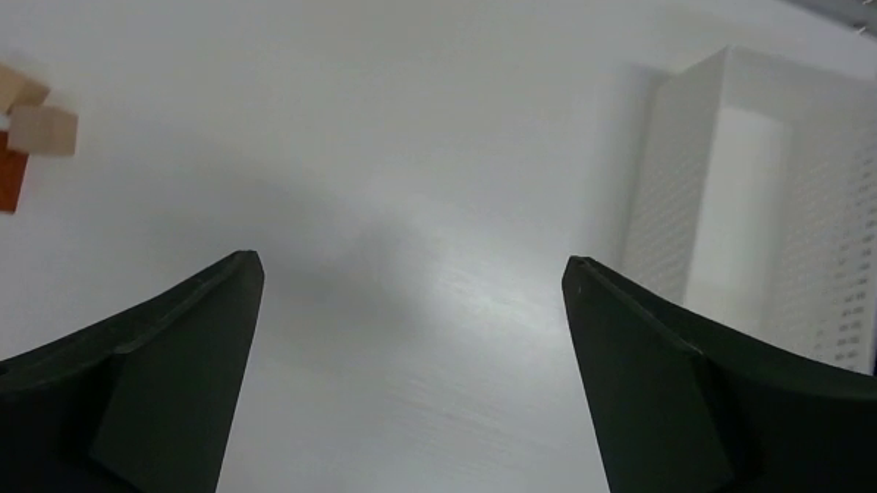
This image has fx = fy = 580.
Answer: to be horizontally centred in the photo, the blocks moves right.
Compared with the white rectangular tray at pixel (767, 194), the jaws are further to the left in the image.
